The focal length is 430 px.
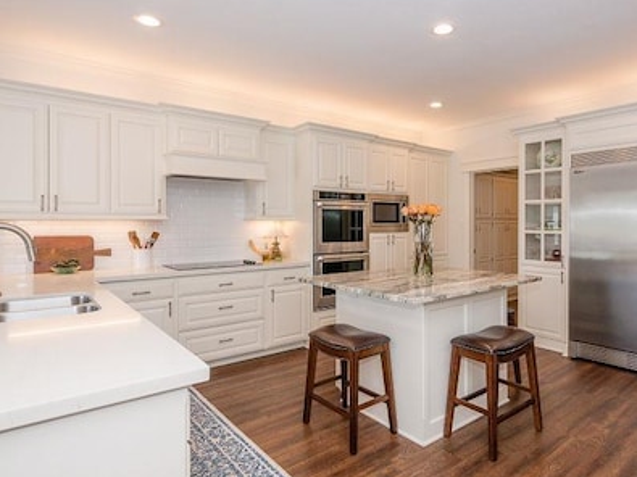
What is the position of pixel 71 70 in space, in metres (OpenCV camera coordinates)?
(-1.99, -1.40, 3.92)

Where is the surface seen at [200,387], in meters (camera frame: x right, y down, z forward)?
(-0.88, 1.16, 3.59)

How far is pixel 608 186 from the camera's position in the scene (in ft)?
11.4

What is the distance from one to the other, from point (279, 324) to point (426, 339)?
7.09 ft

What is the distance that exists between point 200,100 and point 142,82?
51 cm

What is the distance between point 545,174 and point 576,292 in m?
1.25

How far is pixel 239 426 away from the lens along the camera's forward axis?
114 inches

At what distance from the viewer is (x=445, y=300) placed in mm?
2556

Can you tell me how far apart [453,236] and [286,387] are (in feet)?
10.9

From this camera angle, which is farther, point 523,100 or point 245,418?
point 523,100

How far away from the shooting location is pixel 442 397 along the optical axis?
8.57ft

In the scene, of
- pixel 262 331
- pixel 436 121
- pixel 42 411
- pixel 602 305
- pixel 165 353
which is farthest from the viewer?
pixel 436 121

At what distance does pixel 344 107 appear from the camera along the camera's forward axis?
5.13 metres

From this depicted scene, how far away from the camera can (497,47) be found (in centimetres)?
318

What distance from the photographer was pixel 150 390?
3.73ft

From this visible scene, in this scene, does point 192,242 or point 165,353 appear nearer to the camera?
point 165,353

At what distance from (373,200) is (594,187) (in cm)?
231

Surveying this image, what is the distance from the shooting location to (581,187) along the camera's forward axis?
368 centimetres

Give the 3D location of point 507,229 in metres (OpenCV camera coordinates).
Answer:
(2.93, -0.14, 6.29)

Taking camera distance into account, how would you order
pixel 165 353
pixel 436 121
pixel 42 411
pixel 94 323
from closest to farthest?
1. pixel 42 411
2. pixel 165 353
3. pixel 94 323
4. pixel 436 121

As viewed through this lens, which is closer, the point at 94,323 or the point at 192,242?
the point at 94,323

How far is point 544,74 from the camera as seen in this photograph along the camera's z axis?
3717mm

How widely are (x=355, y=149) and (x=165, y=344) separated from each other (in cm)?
374
